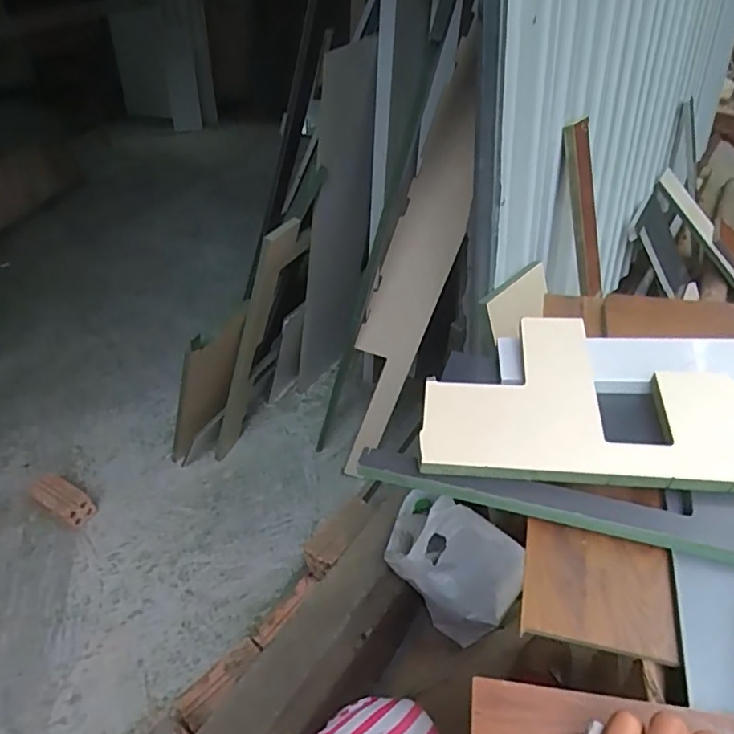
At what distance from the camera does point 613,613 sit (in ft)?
1.40

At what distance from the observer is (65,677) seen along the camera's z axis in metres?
1.19

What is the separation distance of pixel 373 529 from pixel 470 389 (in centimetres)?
65.6

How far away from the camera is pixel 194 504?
1.49 meters

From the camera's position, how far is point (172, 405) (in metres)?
1.83

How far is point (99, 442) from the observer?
1.74 m

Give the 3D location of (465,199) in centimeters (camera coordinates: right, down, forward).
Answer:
(20.0, -34.0, 113.5)

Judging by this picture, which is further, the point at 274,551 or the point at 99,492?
the point at 99,492

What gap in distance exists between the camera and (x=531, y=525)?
0.48 m

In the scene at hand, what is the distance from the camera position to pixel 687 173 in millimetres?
2088

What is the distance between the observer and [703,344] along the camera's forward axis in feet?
1.92

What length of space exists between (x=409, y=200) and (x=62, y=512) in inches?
45.91

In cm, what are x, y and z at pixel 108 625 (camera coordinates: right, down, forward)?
(-58.4, 58.6, 126.3)

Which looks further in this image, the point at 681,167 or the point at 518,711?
the point at 681,167

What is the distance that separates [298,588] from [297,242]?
0.78m

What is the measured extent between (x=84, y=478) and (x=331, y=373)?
803 mm

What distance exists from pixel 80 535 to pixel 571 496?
56.09 inches

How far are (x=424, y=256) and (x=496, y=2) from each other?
60.4cm

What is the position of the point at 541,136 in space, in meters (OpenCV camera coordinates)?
(0.269, -0.356, 0.860)

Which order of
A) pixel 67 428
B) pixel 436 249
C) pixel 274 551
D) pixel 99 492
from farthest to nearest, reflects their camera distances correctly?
pixel 67 428 → pixel 99 492 → pixel 274 551 → pixel 436 249

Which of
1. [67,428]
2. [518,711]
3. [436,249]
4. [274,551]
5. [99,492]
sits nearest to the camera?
[518,711]

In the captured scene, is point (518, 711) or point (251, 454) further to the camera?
point (251, 454)

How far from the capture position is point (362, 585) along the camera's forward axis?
1.03 metres
